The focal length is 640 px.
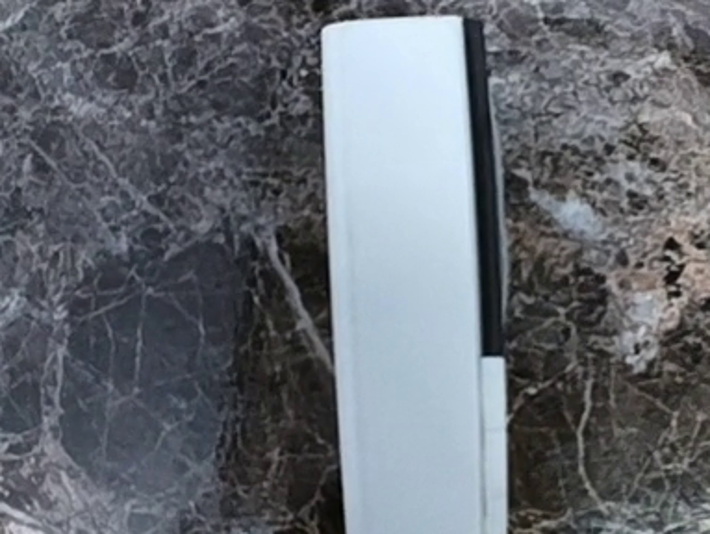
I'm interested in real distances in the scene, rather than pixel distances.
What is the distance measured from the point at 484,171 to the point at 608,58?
0.05 metres

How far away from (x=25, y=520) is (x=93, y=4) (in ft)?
0.39

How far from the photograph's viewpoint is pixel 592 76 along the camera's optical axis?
11.5 cm

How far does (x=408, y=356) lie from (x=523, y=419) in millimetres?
39

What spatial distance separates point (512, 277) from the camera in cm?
11.7

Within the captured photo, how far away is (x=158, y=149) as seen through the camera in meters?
0.12

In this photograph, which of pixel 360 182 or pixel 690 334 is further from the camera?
pixel 690 334

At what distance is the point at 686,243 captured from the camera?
113 millimetres

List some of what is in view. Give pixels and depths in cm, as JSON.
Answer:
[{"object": "white remote control", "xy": [408, 375], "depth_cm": 9.0}]

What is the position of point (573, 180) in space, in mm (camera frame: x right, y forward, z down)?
(41, 115, -17)

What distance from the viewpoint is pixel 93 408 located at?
0.13 metres

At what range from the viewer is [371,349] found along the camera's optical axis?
0.09 meters

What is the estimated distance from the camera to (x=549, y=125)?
0.12m

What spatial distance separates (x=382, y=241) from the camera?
0.297 feet

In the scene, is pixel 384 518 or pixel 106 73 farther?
pixel 106 73

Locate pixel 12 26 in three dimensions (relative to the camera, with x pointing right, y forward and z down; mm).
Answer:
(-82, 129, -57)

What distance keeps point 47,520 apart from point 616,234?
0.14 metres
